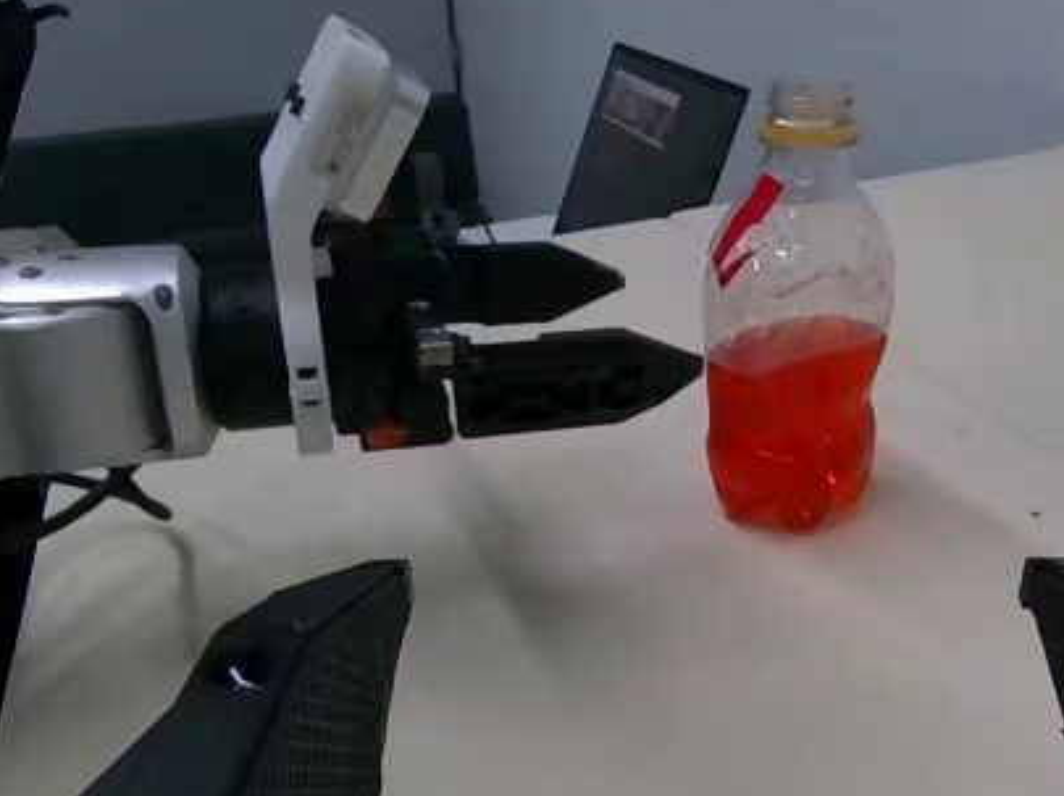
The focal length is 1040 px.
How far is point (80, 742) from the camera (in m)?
0.30
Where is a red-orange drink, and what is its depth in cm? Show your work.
Location: (792, 432)
Edges: (710, 422), (873, 422)
Apparent span = 873 - 710 = 163 px
True span ≈ 5.7 cm
Depth = focal length · true span / apparent span = 1040 · 5.7 / 163 = 36.4 cm
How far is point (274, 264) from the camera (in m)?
0.27
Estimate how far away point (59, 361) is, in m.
0.27
